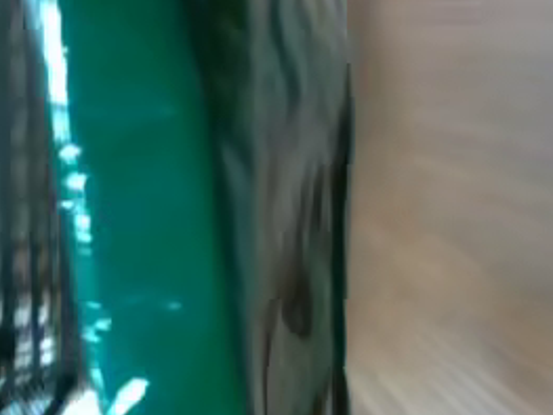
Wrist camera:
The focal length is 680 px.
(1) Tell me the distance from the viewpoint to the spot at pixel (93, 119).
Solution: 0.062 m
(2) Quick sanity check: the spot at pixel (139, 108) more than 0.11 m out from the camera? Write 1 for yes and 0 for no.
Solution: 0
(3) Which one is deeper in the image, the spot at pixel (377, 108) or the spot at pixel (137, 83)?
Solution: The spot at pixel (377, 108)
